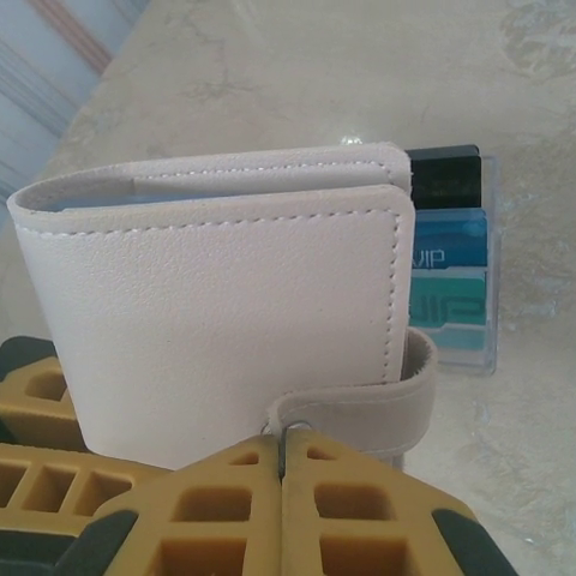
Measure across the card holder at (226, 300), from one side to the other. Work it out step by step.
Real span ≈ 5.4 cm
Edges: (202, 156), (264, 419)
Span in pixels = sqrt((264 - 202)^2 + (419 - 156)^2) = 270 px
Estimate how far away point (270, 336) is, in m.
0.085
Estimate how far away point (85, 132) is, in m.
0.565
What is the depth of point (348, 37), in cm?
44.5
